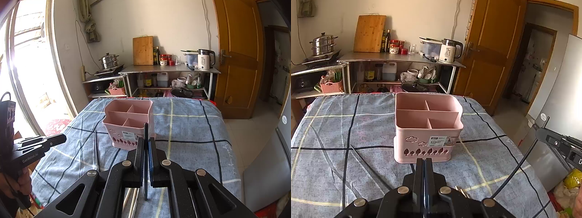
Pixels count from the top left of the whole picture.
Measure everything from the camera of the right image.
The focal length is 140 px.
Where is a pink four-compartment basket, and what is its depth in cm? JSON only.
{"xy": [408, 149], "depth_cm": 31.2}
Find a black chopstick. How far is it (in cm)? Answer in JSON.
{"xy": [372, 168], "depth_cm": 30.0}
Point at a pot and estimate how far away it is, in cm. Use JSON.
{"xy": [324, 48], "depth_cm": 90.1}
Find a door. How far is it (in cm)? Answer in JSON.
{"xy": [493, 42], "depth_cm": 125.2}
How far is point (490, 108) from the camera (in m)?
1.918
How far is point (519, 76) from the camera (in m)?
2.722
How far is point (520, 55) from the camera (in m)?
2.370
